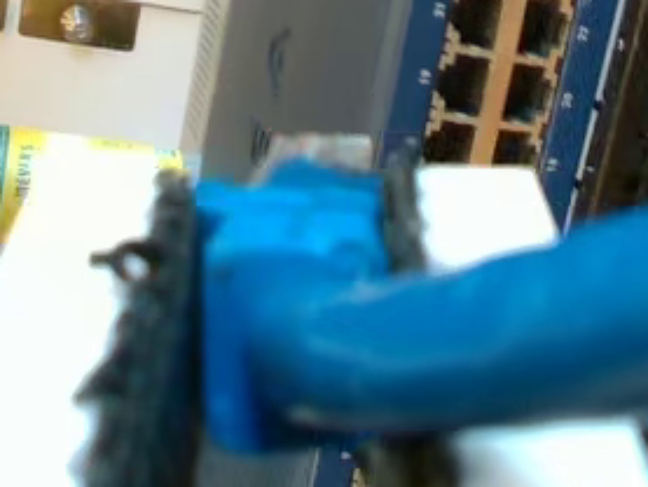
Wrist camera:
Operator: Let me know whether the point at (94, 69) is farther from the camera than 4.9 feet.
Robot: yes
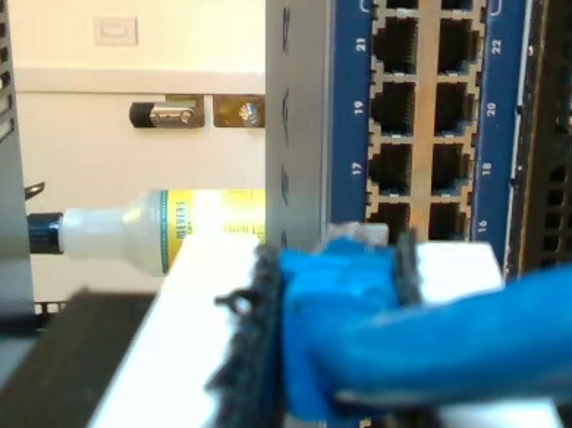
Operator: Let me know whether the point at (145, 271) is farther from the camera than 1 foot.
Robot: yes
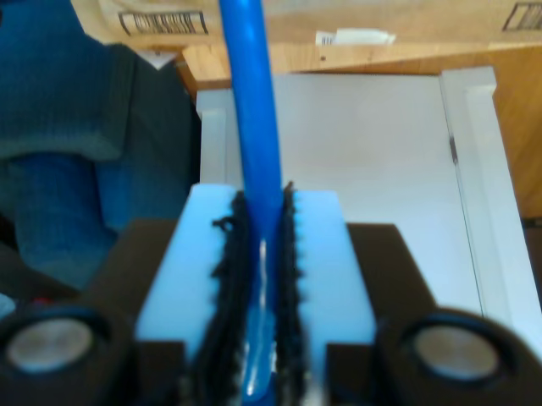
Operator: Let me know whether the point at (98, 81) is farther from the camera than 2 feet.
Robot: yes
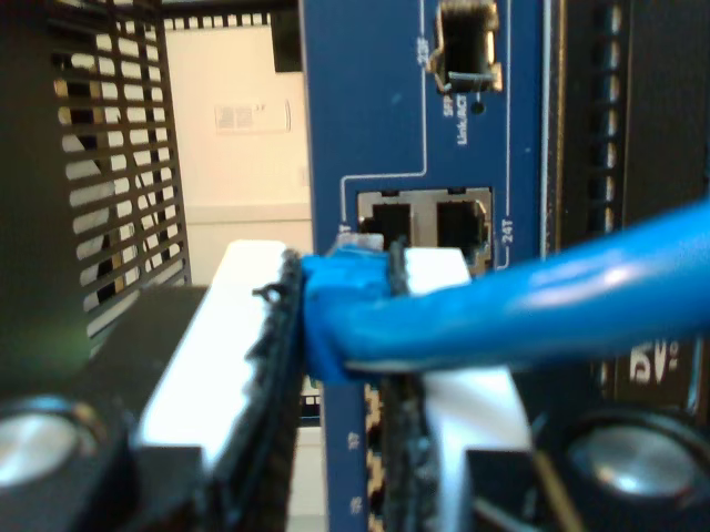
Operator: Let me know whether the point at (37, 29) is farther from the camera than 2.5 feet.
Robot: no
